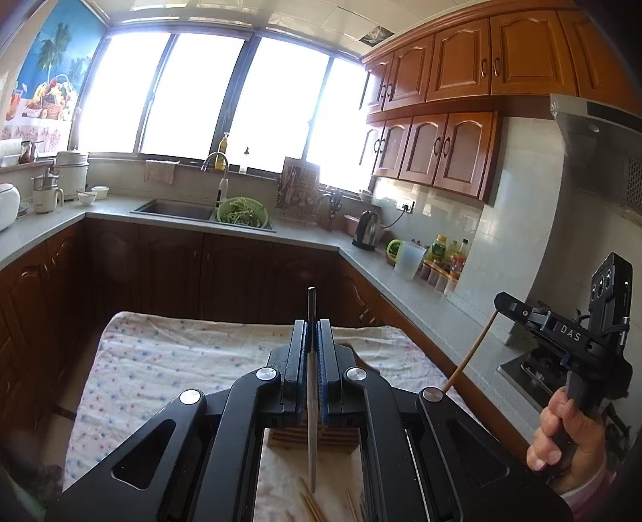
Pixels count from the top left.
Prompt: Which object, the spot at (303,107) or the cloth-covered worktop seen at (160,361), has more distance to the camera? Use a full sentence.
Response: Of the spot at (303,107) and the cloth-covered worktop seen at (160,361), the more remote from the camera is the spot at (303,107).

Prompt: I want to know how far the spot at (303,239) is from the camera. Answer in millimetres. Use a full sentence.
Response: The range from the camera to the spot at (303,239) is 1331 millimetres.

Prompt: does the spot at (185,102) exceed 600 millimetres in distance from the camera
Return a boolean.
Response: true

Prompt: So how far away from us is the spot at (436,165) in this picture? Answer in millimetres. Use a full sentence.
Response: From where the picture was taken, the spot at (436,165) is about 1050 millimetres away.

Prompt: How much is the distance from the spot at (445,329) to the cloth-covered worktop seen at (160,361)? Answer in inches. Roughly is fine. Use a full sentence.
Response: As the crow flies, the spot at (445,329) to the cloth-covered worktop seen at (160,361) is 31 inches.

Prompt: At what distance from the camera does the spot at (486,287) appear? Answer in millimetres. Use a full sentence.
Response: The spot at (486,287) lies at roughly 803 millimetres from the camera.

